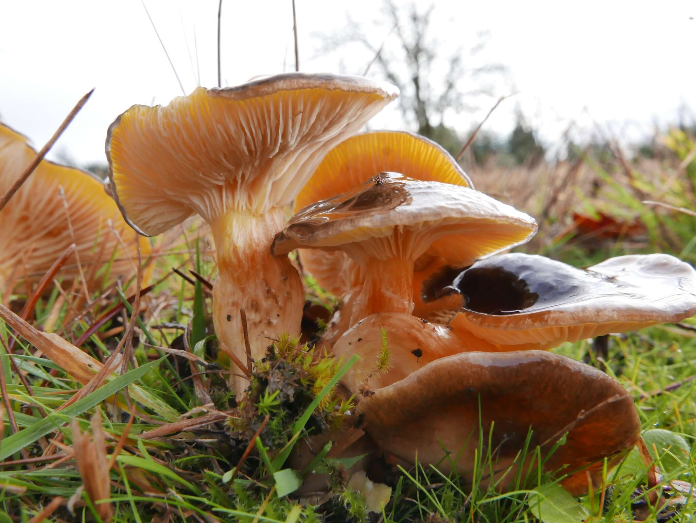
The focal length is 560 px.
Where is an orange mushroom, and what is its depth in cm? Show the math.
Position in the image: (237, 179)
Edge pixels: (237, 390), (273, 76)
Apparent span = sqrt((273 - 237)**2 + (390 - 76)**2) = 316 px
True span ~ 8.3 cm
Distance = focal length * true span / apparent span = 560 * 8.3 / 316 = 14.7 cm
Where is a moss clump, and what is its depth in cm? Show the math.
Position in the image: (289, 395)
Edge pixels: (239, 438), (332, 356)
Apparent span = sqrt((332 - 239)**2 + (438 - 356)**2) = 124 px
True span ~ 2.5 cm
Distance = focal length * true span / apparent span = 560 * 2.5 / 124 = 11.3 cm
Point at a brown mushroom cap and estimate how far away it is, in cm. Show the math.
Position in the image: (503, 396)
Edge pixels: (334, 350), (637, 436)
Apparent span = sqrt((637 - 334)**2 + (436 - 350)**2) = 315 px
True span ~ 6.4 cm
Distance = focal length * true span / apparent span = 560 * 6.4 / 315 = 11.4 cm
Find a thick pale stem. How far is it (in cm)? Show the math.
Position in the image: (253, 284)
Edge pixels: (242, 390), (248, 214)
Apparent span = sqrt((248 - 242)**2 + (390 - 214)**2) = 176 px
True span ~ 4.7 cm
Distance = focal length * true span / apparent span = 560 * 4.7 / 176 = 15.0 cm
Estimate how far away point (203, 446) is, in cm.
11.9
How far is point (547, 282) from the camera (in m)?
0.137
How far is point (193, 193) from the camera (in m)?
0.155
